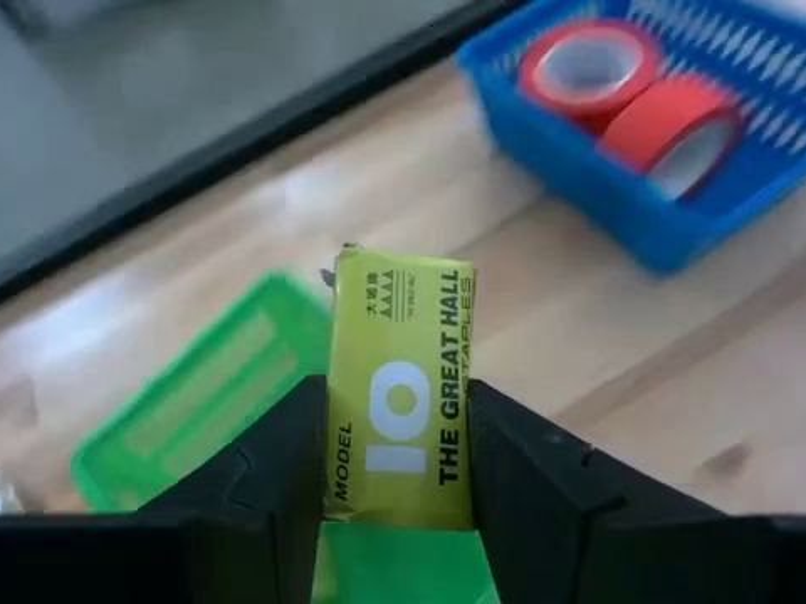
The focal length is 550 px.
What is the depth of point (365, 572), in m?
0.214
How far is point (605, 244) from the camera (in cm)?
27.1
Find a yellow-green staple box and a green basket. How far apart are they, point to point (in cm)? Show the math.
Yellow-green staple box: pixel (397, 472), depth: about 9.4 cm
Green basket: pixel (259, 351), depth: about 24.5 cm
Offset in the image plane: about 4.8 cm
Depth offset = 24.5 - 9.4 = 15.1 cm
Distance = sqrt(offset in the image plane^2 + depth offset^2) = sqrt(4.8^2 + 15.1^2) = 15.8 cm
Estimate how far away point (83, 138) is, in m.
1.692
